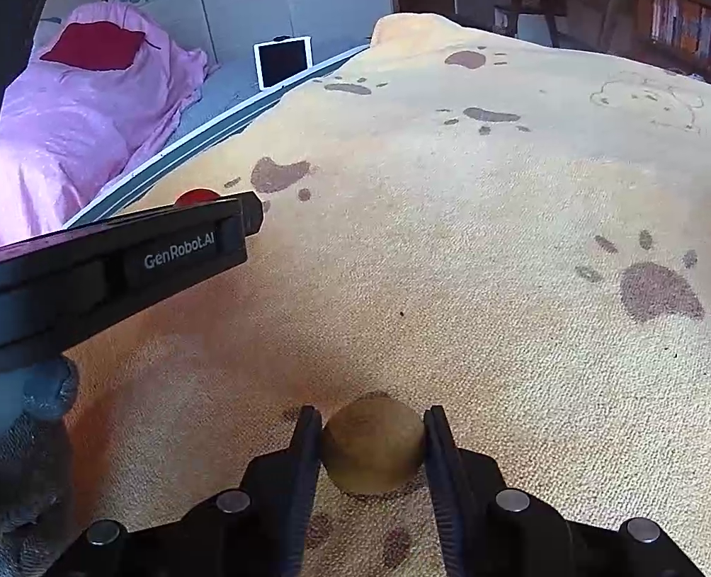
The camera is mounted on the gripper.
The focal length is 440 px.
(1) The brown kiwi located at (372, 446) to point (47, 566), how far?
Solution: 10.9 centimetres
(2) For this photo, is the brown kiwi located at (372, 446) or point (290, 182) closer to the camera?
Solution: the brown kiwi located at (372, 446)
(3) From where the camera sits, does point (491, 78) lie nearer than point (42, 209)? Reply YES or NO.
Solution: YES
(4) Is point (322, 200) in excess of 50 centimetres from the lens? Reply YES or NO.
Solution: NO
